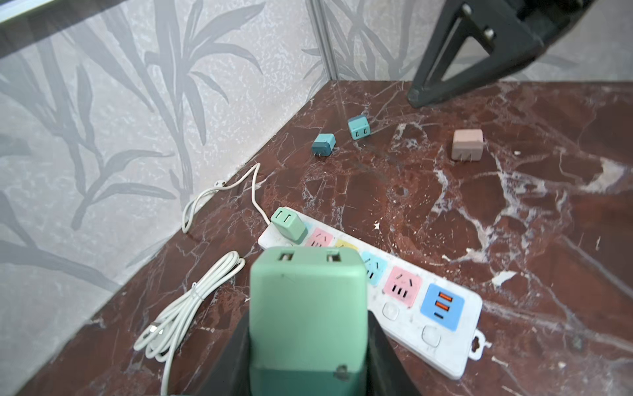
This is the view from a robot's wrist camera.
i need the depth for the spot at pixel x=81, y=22 358 millimetres.
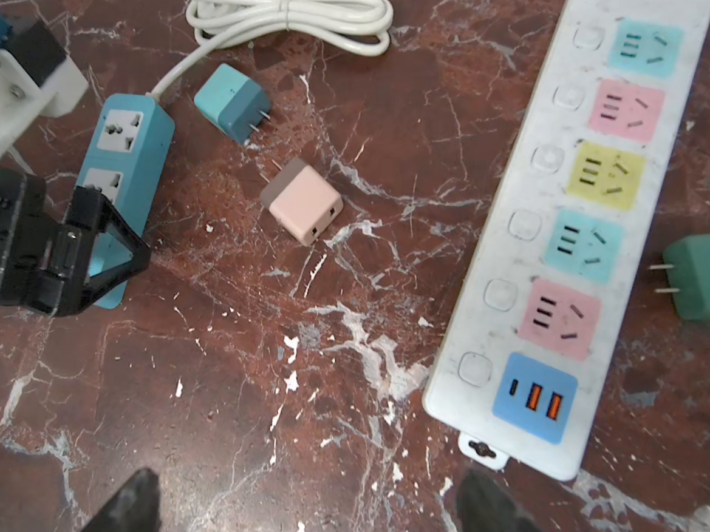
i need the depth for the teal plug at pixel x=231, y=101 303 millimetres.
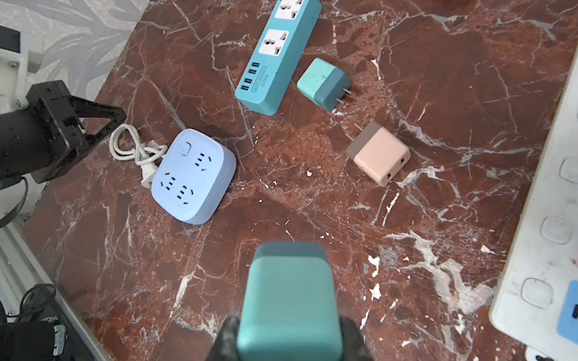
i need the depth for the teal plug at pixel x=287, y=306 89 millimetres.
